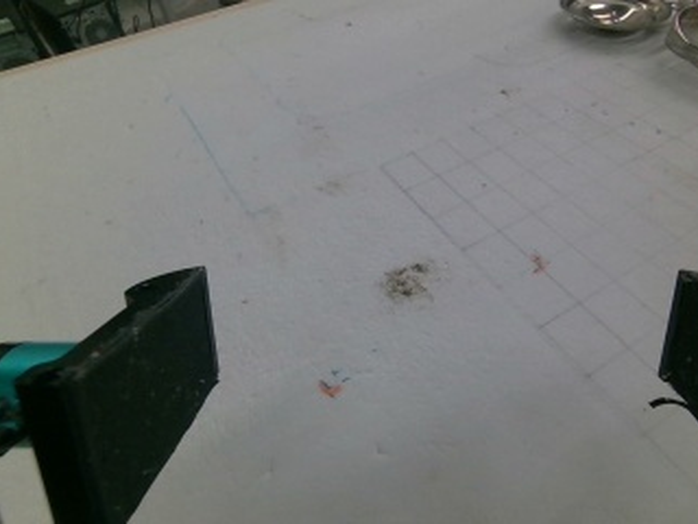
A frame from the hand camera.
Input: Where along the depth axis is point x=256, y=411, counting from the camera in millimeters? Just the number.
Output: 165
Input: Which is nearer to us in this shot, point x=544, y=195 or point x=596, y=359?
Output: point x=596, y=359
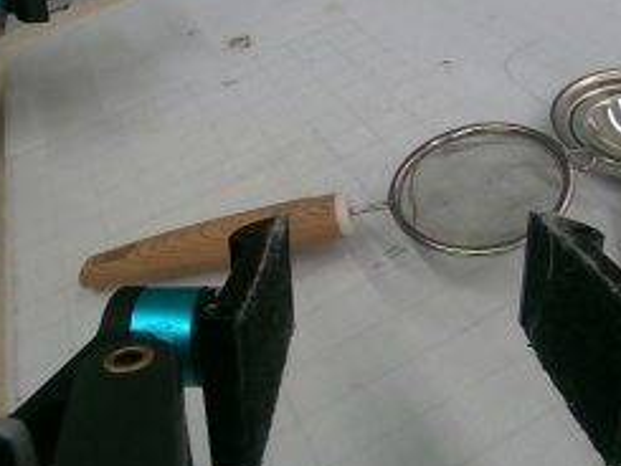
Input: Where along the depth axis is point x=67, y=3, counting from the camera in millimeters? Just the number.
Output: 2264
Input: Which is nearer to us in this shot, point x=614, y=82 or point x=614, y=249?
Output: point x=614, y=249
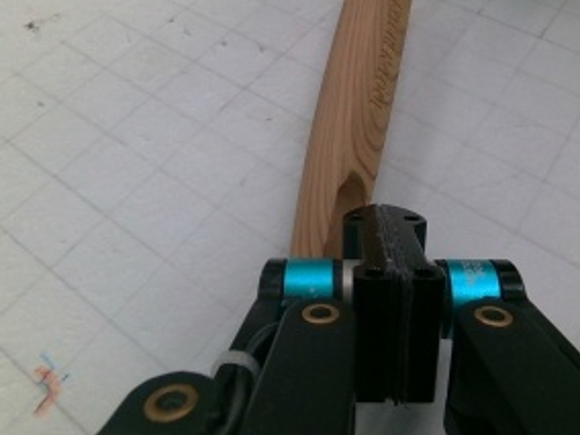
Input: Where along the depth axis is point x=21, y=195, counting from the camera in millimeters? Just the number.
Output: 135
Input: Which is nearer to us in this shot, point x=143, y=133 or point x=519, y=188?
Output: point x=519, y=188
